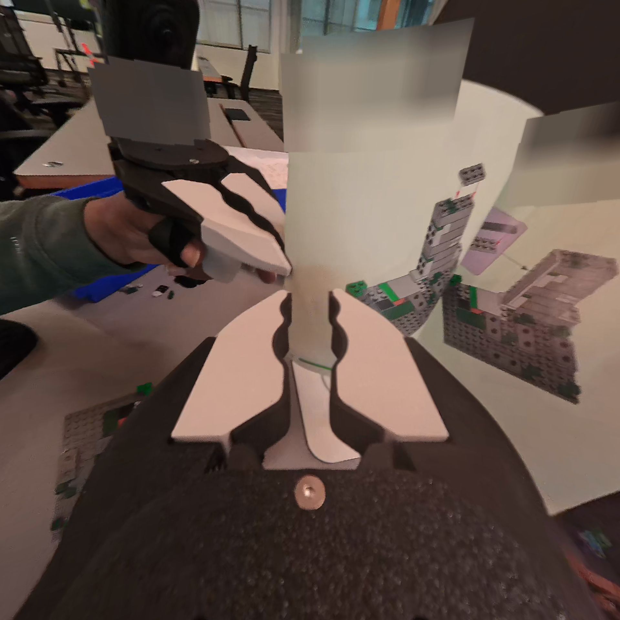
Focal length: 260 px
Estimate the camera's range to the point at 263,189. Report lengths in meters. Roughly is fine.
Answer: Approximately 0.19 meters
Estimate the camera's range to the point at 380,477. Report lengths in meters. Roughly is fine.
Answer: Approximately 0.05 meters
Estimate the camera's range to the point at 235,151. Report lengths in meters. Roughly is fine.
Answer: Approximately 0.73 meters
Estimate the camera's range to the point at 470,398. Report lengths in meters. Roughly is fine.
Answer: Approximately 0.07 meters
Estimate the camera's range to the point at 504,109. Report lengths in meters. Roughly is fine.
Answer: Approximately 0.13 meters
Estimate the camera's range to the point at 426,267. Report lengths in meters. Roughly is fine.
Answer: Approximately 0.15 meters
